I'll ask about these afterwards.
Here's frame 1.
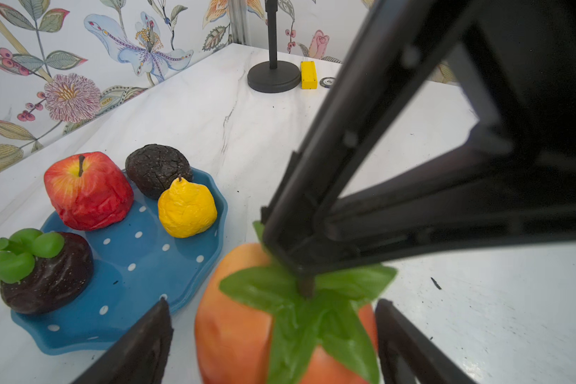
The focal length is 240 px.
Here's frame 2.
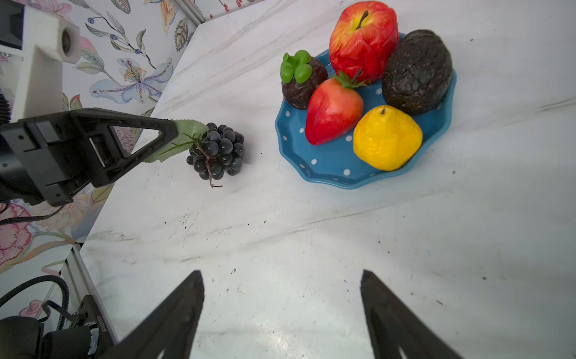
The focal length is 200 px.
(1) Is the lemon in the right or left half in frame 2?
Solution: right
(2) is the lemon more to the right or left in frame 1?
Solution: left
